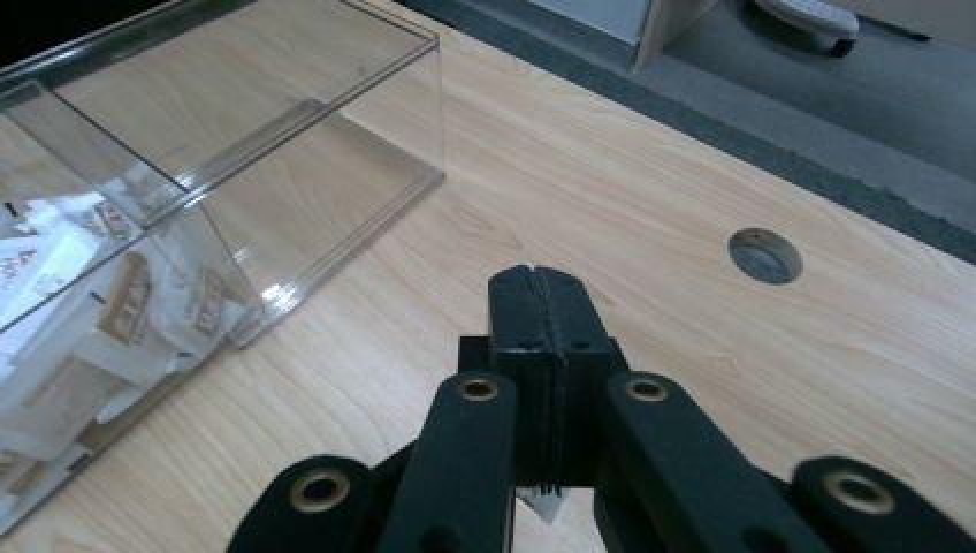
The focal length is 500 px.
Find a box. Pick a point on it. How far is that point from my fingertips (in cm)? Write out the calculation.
Where the fingertips would meet: pixel (526, 305), depth ≈ 11.2 cm
Box: pixel (136, 157), depth ≈ 23.1 cm
Ahead = object depth − fingertip depth = 23.1 − 11.2 = 11.9 cm
Right of the fingertips ≈ -17.2 cm
Down from the fingertips ≈ -6.2 cm
Distance = √(ahead² + right² + down²) = √(11.9² + (-17.2)² + (-6.2)²) = 21.8 cm
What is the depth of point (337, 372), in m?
0.287
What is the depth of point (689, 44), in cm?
163.0
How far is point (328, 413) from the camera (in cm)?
27.3
